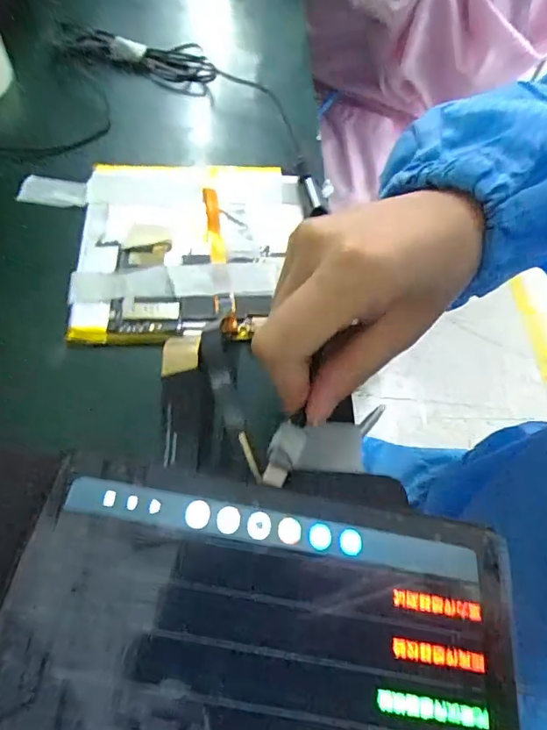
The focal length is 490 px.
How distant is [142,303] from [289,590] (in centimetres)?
14.4

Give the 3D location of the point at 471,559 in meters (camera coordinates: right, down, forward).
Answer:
(0.065, 0.064, 0.161)

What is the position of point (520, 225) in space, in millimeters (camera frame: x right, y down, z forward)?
(98, -56, 196)

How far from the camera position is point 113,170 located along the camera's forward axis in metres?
0.284

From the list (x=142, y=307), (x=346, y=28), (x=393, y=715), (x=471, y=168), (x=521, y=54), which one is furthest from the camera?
(x=346, y=28)

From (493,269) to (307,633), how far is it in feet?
0.511

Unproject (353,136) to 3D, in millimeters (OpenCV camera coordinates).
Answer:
(105, -300, 645)

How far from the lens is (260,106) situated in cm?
33.3

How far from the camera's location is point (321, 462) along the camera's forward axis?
0.206 metres

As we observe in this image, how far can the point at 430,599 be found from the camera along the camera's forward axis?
153 mm

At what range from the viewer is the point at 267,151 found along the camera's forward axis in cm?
35.2

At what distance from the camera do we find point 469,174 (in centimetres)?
19.4

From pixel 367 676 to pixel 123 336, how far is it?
0.164 meters

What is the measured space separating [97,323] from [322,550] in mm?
142

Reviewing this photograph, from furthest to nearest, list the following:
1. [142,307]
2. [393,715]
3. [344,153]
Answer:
1. [344,153]
2. [142,307]
3. [393,715]

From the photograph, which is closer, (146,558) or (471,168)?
(146,558)

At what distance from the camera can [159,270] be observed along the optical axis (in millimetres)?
242

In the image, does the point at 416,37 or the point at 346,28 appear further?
the point at 346,28

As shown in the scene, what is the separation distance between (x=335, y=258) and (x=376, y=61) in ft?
1.719

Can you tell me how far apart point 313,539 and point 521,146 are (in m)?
0.169

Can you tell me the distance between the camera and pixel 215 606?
0.484 ft

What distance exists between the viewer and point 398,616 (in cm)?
15.0

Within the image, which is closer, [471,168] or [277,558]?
[277,558]
